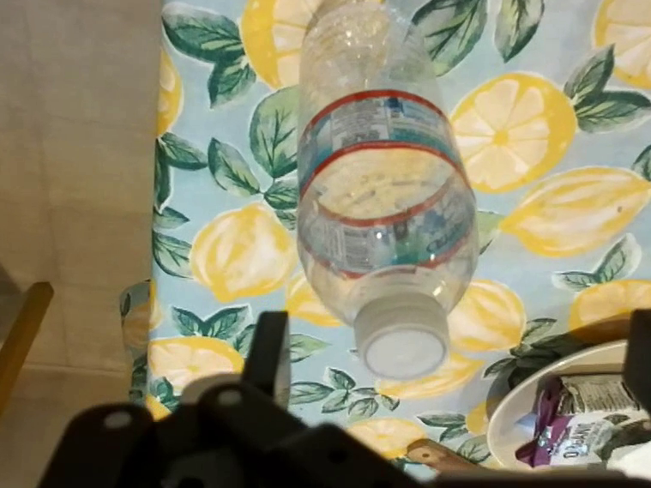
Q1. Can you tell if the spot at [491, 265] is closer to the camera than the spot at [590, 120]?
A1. no

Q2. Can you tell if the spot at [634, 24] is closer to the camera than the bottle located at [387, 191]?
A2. no

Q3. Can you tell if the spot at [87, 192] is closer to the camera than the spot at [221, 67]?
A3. no

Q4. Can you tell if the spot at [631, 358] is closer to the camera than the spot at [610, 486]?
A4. no

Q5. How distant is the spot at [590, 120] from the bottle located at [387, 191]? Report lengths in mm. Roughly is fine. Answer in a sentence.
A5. The spot at [590, 120] lies at a distance from the bottle located at [387, 191] of about 204 millimetres.

